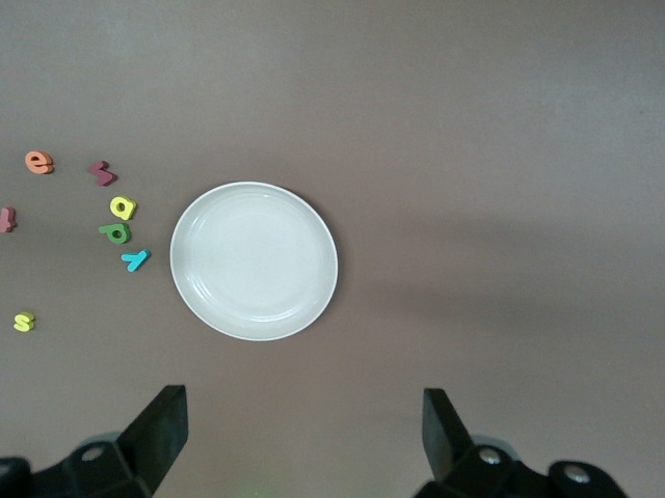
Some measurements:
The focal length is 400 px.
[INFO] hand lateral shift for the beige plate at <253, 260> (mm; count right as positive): -87
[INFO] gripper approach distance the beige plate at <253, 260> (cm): 33
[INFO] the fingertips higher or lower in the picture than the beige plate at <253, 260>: lower
